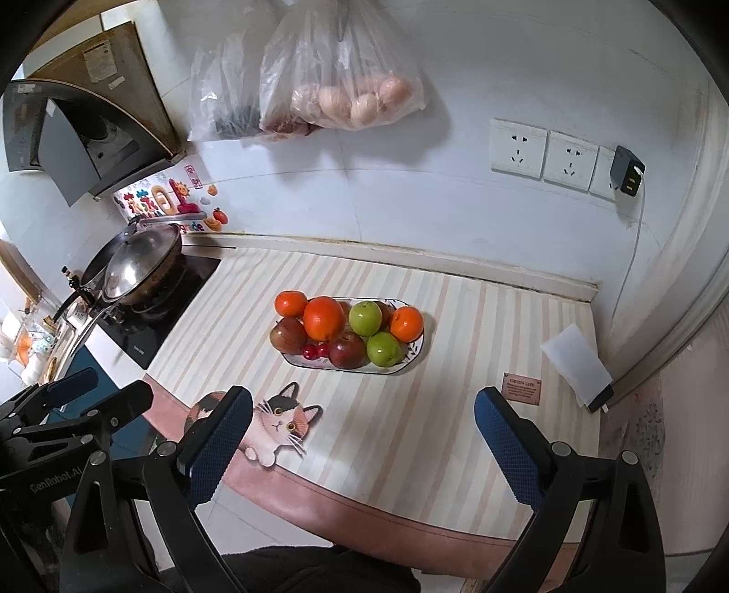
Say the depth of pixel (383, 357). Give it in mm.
I'd estimate 447 millimeters.
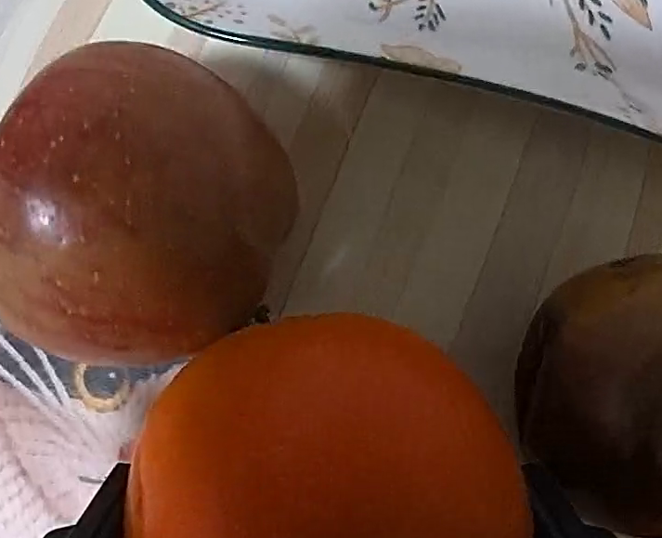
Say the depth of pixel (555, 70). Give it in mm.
I'd estimate 136 millimeters.
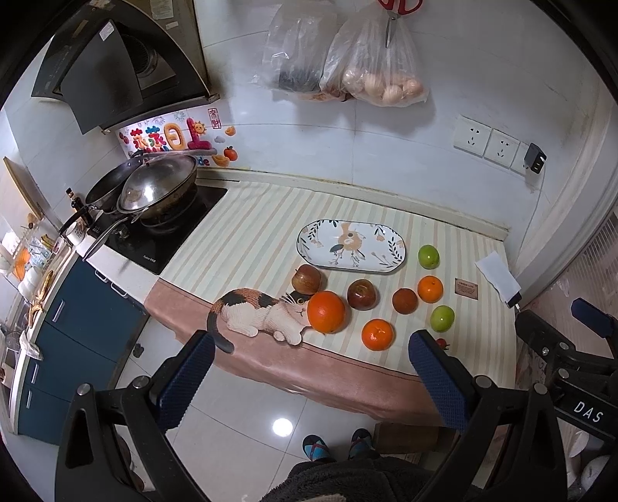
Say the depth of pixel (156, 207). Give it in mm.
I'd estimate 588 millimeters.
